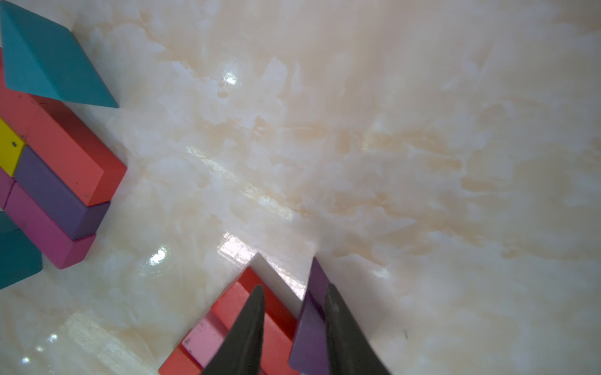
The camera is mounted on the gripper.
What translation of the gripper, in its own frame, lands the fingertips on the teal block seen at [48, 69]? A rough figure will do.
Left by 0.13 m, then up by 0.09 m, then forward by 0.05 m
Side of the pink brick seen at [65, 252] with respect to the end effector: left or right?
Left
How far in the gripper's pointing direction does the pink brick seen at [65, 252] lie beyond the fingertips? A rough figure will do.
0.04 m
